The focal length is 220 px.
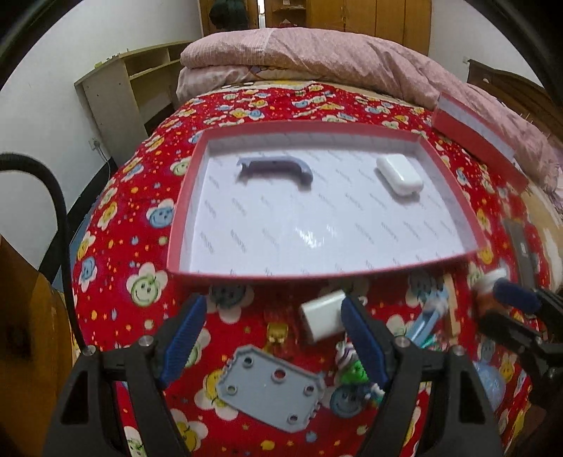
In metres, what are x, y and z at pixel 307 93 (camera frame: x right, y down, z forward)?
(0.078, -0.325, 0.391)

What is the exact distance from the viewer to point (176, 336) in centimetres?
7.6

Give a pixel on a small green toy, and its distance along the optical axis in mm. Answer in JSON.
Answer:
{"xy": [355, 371], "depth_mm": 108}

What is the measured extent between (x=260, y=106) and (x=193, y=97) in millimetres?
432

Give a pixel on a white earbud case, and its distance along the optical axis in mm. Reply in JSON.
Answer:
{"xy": [398, 174], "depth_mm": 183}

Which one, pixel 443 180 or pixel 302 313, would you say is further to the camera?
pixel 443 180

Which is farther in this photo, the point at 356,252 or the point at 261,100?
the point at 261,100

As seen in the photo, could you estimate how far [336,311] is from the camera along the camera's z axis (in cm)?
12.2

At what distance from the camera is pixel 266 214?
0.606ft

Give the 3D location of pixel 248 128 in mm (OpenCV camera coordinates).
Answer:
(-26, -125, 215)

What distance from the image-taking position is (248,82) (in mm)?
550

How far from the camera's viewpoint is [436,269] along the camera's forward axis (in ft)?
0.49

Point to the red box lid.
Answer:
[479,134]

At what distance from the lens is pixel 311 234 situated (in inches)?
6.84

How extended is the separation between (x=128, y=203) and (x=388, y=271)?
25.7 centimetres

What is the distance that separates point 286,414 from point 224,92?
0.60 meters

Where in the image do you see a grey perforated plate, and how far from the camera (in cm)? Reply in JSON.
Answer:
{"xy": [273, 388], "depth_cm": 11.6}

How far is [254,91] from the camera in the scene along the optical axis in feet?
1.36

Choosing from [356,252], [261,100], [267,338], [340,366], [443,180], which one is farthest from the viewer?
[261,100]

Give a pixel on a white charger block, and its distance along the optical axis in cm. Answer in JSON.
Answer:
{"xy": [322, 315], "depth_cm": 12.1}

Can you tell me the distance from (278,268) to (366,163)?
0.16 metres

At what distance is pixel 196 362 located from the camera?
5.09 inches

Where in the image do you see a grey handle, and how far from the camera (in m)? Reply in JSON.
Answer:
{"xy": [276, 168], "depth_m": 0.208}
